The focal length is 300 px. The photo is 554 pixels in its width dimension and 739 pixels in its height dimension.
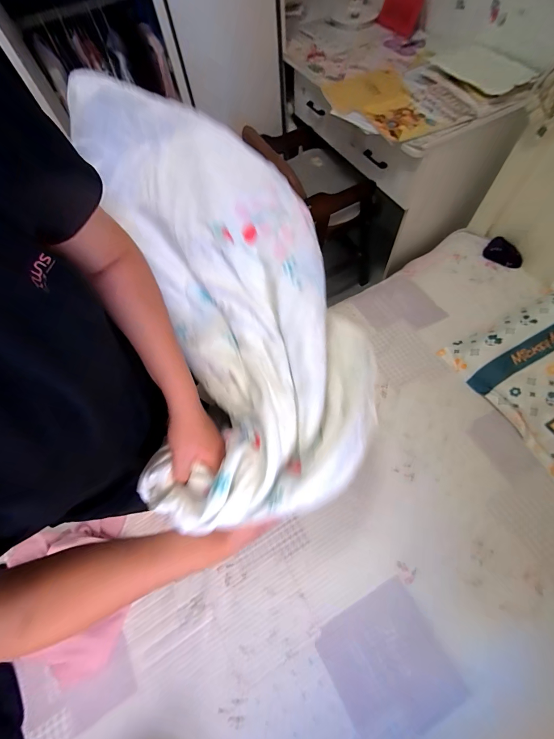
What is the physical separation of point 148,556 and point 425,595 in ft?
2.210

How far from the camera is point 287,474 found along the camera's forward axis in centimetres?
40.7

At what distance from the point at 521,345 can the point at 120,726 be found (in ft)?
4.466

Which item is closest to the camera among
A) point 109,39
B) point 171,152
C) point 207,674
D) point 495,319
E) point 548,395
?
point 171,152

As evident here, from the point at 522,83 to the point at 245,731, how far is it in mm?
1775

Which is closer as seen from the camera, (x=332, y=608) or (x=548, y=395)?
(x=332, y=608)

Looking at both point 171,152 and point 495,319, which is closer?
point 171,152

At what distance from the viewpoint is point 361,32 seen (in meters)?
1.147

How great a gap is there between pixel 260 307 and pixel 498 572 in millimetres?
836

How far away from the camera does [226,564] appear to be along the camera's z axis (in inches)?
30.02

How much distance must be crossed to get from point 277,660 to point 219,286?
82.0cm

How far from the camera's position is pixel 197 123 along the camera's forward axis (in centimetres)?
40.1

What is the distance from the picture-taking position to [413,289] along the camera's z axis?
1062 mm

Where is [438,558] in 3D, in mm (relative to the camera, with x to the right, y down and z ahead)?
(399, 467, 737)

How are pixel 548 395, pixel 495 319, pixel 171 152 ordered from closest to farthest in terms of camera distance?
pixel 171 152
pixel 548 395
pixel 495 319

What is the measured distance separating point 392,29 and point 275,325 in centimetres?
142.2

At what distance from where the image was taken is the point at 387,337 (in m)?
0.988

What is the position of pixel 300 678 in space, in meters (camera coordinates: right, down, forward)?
(0.053, 0.679, 0.655)

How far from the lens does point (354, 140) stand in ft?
3.366

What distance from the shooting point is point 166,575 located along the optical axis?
39.2 centimetres

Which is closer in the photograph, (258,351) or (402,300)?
(258,351)

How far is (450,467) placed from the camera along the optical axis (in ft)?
2.659

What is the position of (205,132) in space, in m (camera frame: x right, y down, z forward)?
(-0.097, -0.323, 0.406)
